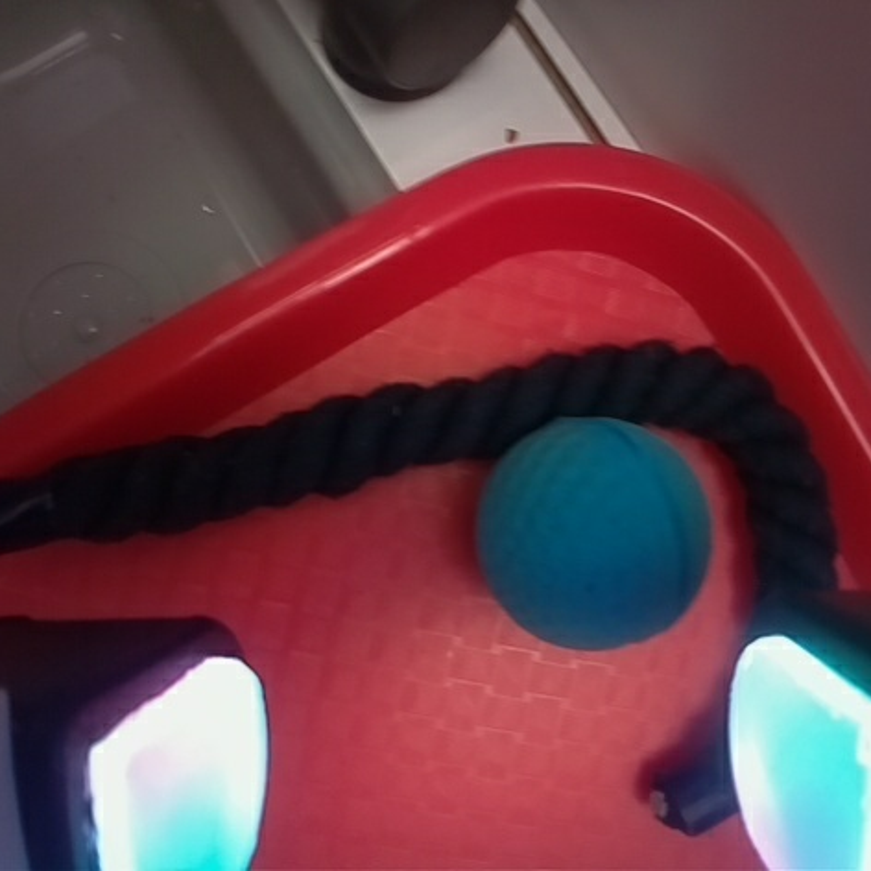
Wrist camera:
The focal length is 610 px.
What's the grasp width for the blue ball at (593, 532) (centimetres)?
~4.0 centimetres

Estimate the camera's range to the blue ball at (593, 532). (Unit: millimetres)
~100 millimetres

